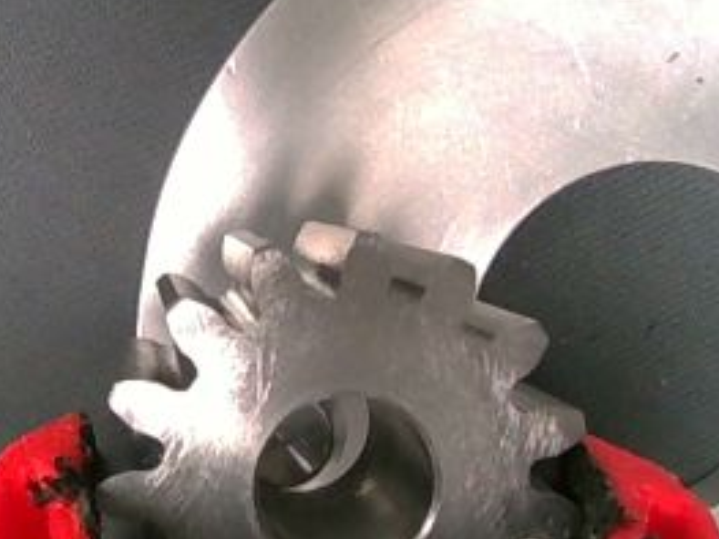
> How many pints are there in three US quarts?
Six pints
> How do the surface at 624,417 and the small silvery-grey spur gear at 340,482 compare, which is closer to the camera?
Between the surface at 624,417 and the small silvery-grey spur gear at 340,482, the one more in the foreground is the small silvery-grey spur gear at 340,482.
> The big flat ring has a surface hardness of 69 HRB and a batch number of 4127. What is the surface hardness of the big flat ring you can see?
69 HRB
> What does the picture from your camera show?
It shows a silvery toothed gear with a round hole through it, between two red gripper fingers, with a large flat ring behind it.
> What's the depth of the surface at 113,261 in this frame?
The estimated depth of the surface at 113,261 from the camera is 137 millimeters.
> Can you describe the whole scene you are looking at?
A shiny silver gear with a round central hole is in the foreground, with a red gripper finger on each side of it. Behind it is a large, flat, silvery ring-shaped piece. The background surface is dark grey.
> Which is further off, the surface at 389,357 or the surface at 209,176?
Between the surface at 389,357 and the surface at 209,176, the greater distance from the camera belongs to the surface at 209,176.
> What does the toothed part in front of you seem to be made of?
It seems to be made of metal.
